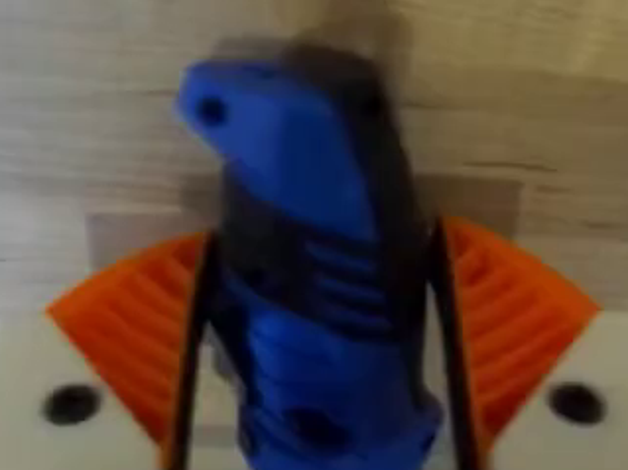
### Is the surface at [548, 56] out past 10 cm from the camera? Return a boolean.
True

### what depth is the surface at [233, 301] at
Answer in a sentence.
That's 17.9 cm.

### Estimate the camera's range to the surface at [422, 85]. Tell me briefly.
18.2 cm from the camera.

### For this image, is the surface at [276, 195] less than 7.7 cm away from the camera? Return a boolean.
False

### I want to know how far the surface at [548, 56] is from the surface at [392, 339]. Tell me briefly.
Best guess: 8.2 cm.

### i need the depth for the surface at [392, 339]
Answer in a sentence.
The surface at [392, 339] sits about 18.0 cm away.

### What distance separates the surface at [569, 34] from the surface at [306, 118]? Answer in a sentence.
That's roughly 7.1 cm.

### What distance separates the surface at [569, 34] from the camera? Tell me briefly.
Looks like 17.8 cm.

